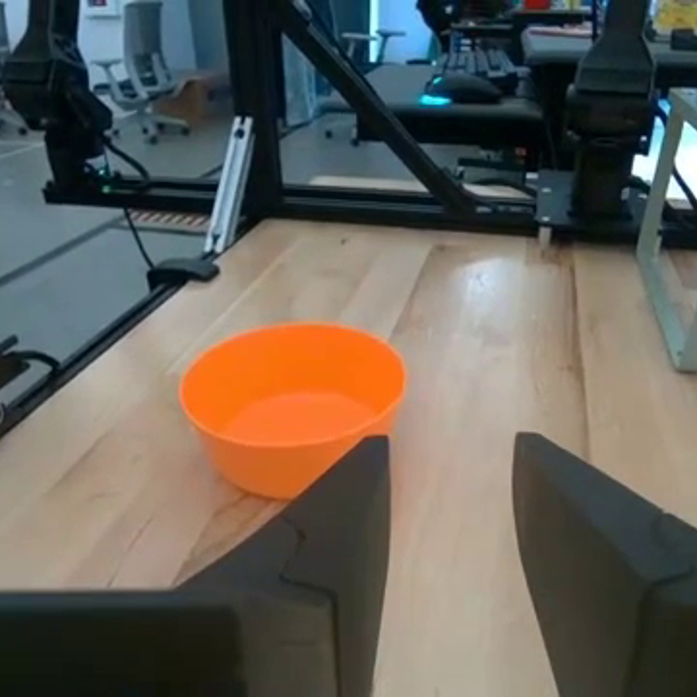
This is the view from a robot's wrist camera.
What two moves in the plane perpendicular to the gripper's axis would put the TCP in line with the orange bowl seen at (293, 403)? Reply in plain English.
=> Move 75 mm to the left and 109 mm down.
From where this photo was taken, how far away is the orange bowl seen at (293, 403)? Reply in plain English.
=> Its depth is about 387 mm.
